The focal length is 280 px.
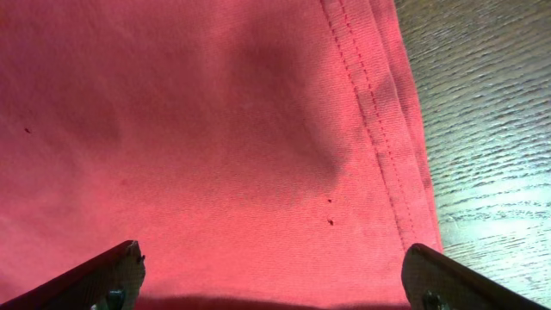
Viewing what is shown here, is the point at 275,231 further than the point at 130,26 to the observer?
Yes

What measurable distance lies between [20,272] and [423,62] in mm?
272

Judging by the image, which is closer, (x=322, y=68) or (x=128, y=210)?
(x=322, y=68)

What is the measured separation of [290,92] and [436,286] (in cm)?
8.3

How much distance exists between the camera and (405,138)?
0.380ft

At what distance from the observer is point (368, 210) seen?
0.131 m

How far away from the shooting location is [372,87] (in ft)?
0.364

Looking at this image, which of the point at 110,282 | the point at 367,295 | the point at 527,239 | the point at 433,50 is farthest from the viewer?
the point at 367,295

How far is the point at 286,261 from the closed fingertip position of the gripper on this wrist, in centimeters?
6.0

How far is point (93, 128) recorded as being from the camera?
139 millimetres

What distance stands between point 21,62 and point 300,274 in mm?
174

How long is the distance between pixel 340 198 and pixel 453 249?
0.060m

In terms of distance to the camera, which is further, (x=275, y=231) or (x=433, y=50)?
(x=275, y=231)

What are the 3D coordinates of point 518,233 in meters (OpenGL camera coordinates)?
(0.111, -0.036, -0.125)

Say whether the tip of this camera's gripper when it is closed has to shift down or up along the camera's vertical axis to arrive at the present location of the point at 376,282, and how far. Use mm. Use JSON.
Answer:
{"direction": "down", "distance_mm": 33}

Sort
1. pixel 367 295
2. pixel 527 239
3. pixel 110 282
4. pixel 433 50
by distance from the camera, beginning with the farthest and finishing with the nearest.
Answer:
pixel 367 295, pixel 527 239, pixel 433 50, pixel 110 282

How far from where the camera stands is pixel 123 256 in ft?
0.272

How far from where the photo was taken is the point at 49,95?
0.445 ft

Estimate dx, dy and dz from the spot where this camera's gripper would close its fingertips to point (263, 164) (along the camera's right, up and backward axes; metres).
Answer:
(-0.004, 0.030, -0.036)

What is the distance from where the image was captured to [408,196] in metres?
0.125

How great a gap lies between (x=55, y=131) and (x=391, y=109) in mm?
163

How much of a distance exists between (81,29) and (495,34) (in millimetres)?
166

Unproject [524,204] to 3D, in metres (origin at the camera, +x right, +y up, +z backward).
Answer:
(0.109, -0.022, -0.119)

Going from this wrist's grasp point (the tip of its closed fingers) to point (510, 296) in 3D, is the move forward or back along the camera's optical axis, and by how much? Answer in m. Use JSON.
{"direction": "back", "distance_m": 0.035}

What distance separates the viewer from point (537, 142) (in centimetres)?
11.0

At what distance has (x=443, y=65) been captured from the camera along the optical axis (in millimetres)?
106

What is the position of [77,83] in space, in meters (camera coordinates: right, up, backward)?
(-0.093, 0.033, -0.131)
